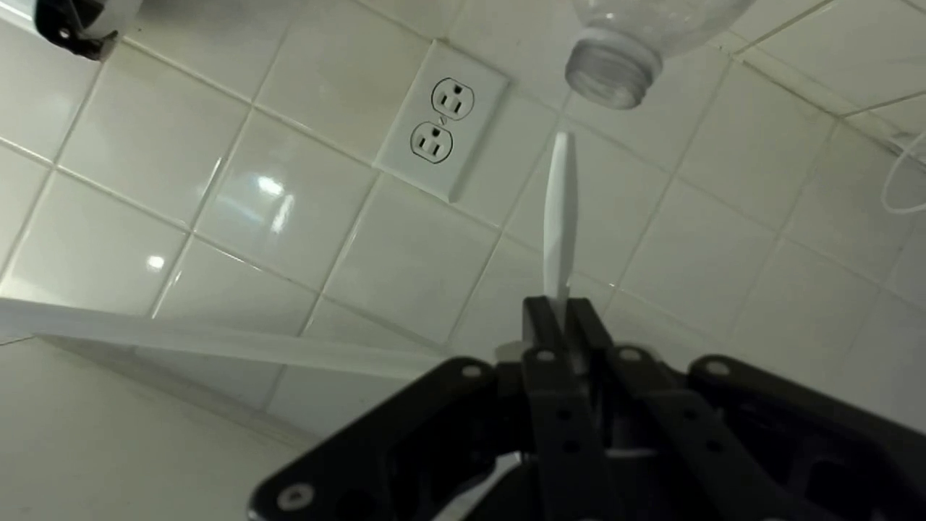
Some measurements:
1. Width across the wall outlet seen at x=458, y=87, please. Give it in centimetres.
About 6.7 centimeters
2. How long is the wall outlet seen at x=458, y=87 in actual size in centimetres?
About 11.0 centimeters
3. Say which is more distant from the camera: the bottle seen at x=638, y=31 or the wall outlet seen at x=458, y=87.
The wall outlet
